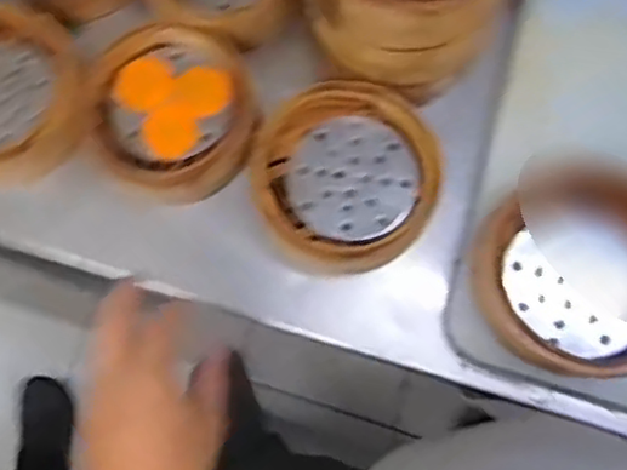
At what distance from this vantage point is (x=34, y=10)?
656 millimetres

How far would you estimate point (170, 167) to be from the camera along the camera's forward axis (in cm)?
60.7

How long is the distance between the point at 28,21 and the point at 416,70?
33.4cm

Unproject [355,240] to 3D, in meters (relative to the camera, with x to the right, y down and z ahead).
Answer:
(0.032, 0.003, 0.601)

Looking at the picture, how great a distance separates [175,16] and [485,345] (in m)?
0.37

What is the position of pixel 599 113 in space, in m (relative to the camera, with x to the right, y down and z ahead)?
(0.234, -0.102, 0.638)

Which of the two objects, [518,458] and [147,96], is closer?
[518,458]

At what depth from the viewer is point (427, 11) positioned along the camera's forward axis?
0.50m

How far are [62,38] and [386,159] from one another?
0.30 metres

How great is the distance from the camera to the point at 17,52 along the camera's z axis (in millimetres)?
628

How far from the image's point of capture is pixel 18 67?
62.9 centimetres

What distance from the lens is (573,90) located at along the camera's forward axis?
25.14 inches

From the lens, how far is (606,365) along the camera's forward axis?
550mm

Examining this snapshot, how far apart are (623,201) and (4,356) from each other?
135.8 centimetres

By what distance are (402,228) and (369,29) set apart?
0.540 feet

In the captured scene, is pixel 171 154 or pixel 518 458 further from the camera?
pixel 171 154

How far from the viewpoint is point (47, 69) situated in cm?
63.6

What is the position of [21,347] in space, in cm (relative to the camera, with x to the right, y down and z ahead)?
(-60.4, 23.0, 155.6)

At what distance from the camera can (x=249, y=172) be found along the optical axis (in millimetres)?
593

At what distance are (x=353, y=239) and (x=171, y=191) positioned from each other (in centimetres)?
14.8
